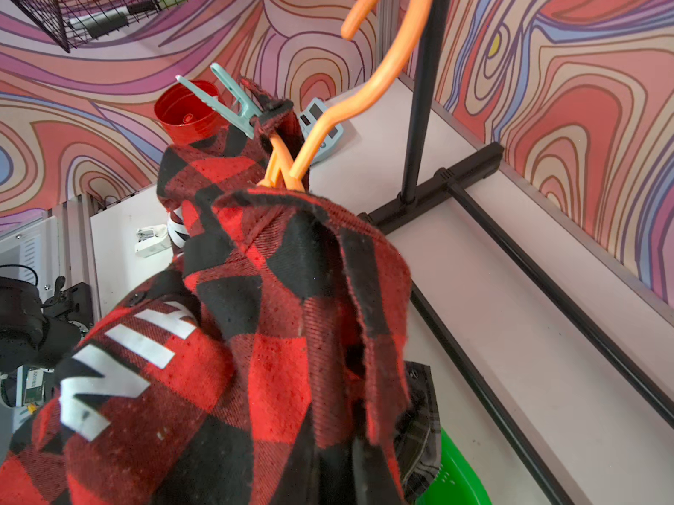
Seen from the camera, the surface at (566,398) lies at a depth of 348 mm.
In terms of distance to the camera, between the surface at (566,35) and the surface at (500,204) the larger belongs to the surface at (500,204).
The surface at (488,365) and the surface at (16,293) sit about 594 mm from each other.
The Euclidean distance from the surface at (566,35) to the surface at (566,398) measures 441 mm.
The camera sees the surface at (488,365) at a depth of 375 mm.
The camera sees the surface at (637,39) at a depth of 323 mm.
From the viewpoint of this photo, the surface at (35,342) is 350 mm away.
